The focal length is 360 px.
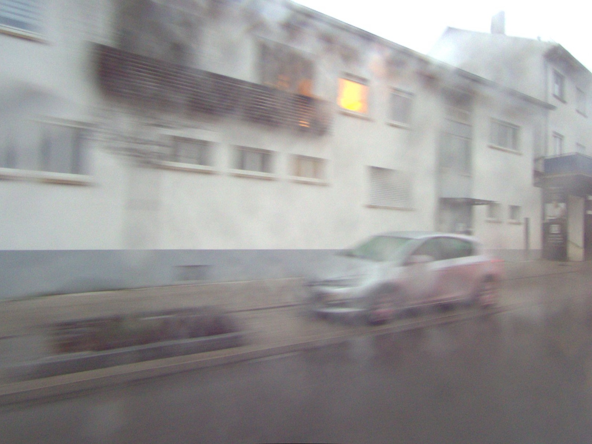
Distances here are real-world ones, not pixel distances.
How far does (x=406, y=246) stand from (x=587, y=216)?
57.5 ft

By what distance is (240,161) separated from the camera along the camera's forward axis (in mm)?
12036

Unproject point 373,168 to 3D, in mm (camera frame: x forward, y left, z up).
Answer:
(12308, -2641, 1723)

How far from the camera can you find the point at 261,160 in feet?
35.8

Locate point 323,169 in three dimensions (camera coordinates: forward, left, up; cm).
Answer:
(1121, -85, 155)

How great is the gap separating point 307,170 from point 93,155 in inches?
222

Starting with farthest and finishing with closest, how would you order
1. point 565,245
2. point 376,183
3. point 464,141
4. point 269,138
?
point 565,245, point 464,141, point 376,183, point 269,138

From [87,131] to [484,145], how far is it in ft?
47.8

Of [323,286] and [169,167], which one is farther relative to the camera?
[169,167]

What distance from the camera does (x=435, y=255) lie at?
6651 millimetres

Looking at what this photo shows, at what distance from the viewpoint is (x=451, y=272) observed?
675 centimetres

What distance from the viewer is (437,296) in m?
6.62

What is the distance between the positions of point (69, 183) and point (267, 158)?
4.86 metres

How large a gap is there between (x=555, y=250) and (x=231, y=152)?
616 inches

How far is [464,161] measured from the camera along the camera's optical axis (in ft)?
49.7

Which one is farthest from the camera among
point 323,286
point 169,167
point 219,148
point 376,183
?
point 376,183

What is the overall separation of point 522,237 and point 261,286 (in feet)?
43.8

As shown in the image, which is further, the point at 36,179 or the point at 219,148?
the point at 219,148

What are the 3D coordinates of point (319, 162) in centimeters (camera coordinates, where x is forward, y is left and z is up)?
(1126, -72, 177)

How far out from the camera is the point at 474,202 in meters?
15.0

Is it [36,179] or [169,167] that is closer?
[36,179]

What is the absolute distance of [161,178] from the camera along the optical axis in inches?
344

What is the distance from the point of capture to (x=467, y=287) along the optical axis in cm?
695
